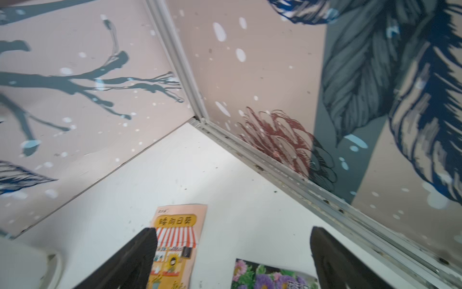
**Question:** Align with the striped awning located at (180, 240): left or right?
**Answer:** Left, as far as I can tell.

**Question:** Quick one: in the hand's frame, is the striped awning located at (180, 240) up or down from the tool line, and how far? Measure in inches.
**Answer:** It's 7.3 inches down.

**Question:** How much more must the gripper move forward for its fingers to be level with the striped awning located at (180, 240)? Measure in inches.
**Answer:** Roughly 4.9 inches.

